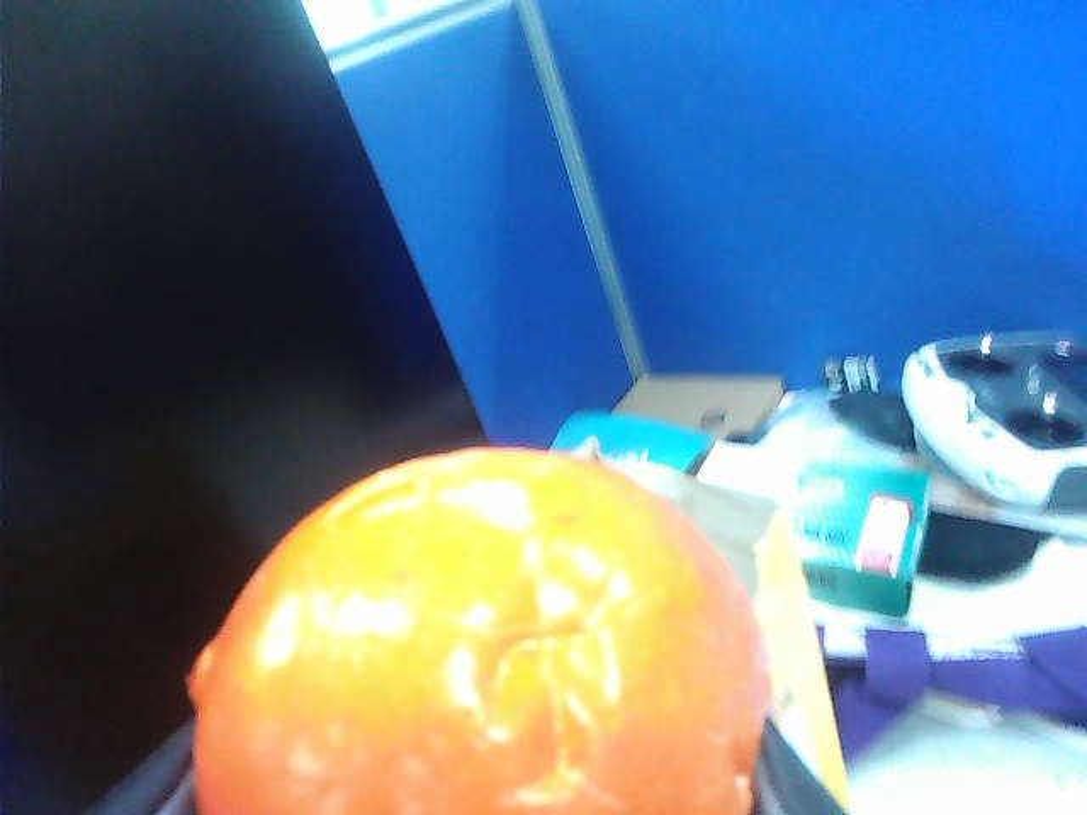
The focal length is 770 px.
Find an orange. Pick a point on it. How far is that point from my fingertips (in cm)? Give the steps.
Where the fingertips would meet: pixel (482, 718), depth: about 9.5 cm
Orange: pixel (488, 632), depth: about 7.4 cm
Forward = object depth - fingertip depth = 7.4 - 9.5 = -2.1 cm
Right of the fingertips: about 0.3 cm
Down from the fingertips: about -1.6 cm
Total distance = sqrt(forward^2 + right^2 + down^2) = sqrt((-2.1)^2 + 0.3^2 + (-1.6)^2) = 2.7 cm
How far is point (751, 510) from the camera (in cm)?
24.4
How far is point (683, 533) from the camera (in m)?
0.091
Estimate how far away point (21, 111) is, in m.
0.298
